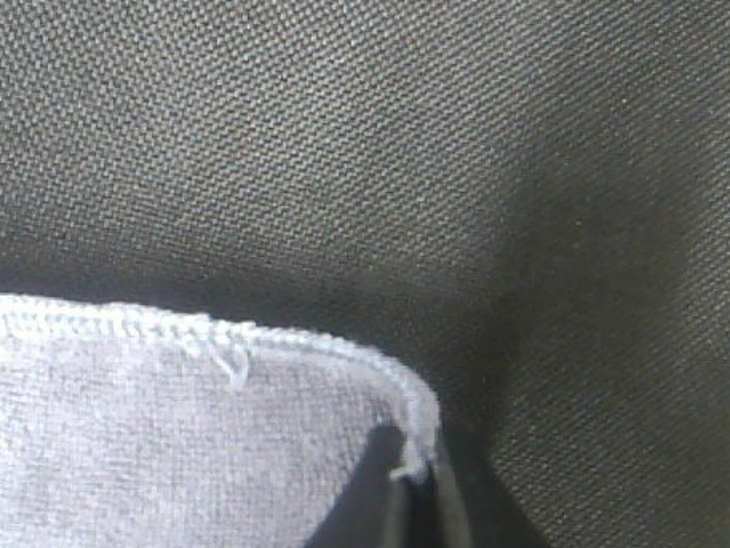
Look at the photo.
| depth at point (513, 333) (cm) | 14 |
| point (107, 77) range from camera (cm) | 14 |
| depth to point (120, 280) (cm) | 14 |
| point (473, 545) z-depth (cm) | 8 |
